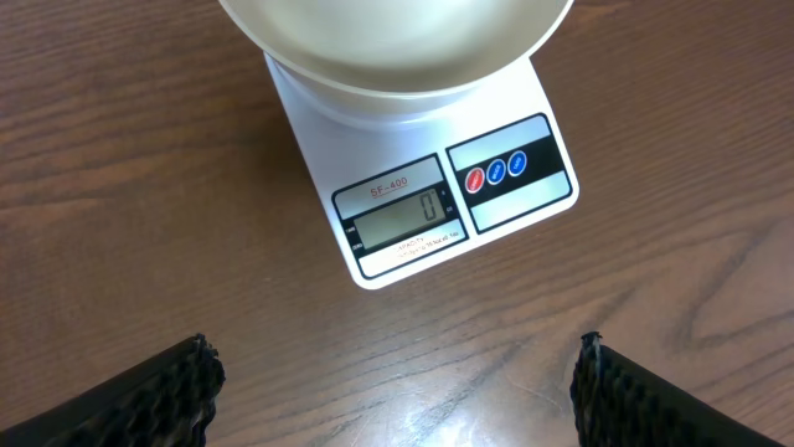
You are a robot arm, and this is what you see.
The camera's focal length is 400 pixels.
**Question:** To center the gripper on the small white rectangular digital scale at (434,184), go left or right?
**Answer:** Right.

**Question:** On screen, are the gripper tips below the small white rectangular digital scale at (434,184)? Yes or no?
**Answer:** Yes.

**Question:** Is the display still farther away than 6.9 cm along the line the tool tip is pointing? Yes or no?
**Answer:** Yes.

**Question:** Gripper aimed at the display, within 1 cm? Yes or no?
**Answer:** No.

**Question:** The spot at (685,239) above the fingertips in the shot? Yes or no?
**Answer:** Yes.

